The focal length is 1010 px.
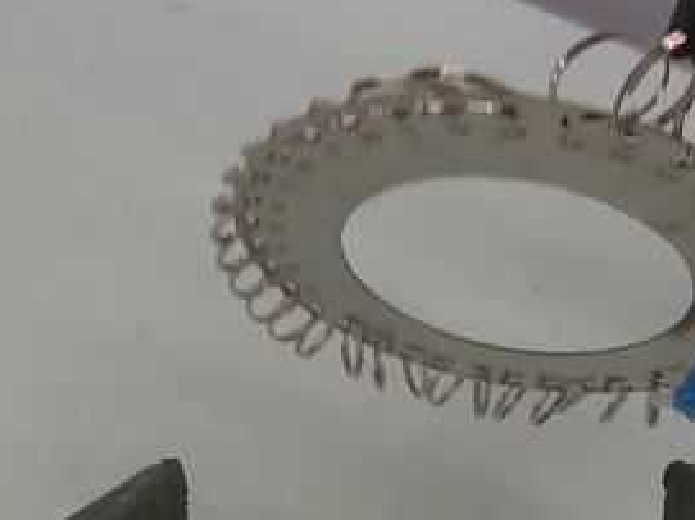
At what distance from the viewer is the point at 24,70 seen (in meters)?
0.630

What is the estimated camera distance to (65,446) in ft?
1.491

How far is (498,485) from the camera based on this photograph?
0.463 meters

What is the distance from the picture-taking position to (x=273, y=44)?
2.235ft

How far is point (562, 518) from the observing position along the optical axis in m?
0.455

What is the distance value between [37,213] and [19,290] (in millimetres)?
55

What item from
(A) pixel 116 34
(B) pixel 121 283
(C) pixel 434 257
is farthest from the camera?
(A) pixel 116 34

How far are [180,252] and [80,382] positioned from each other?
0.318 feet

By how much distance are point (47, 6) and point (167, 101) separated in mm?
116

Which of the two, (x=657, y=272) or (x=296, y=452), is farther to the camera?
(x=657, y=272)

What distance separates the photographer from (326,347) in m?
0.507

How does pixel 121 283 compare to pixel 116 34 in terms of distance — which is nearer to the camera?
pixel 121 283

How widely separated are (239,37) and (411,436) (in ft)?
1.065

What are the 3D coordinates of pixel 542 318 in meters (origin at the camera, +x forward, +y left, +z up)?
(0.540, -0.106, -0.032)

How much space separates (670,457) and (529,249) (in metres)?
0.149

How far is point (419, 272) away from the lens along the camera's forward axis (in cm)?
55.4

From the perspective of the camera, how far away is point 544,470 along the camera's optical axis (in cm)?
47.3

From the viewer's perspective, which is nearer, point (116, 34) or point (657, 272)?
point (657, 272)

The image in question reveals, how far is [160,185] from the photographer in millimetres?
577

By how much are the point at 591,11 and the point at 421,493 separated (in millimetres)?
496

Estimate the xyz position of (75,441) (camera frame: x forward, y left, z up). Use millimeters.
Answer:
(457, 122, -83)

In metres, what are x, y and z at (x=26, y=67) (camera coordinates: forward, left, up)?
(0.633, 0.191, 0.113)

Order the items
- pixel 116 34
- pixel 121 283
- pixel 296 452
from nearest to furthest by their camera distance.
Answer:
1. pixel 296 452
2. pixel 121 283
3. pixel 116 34
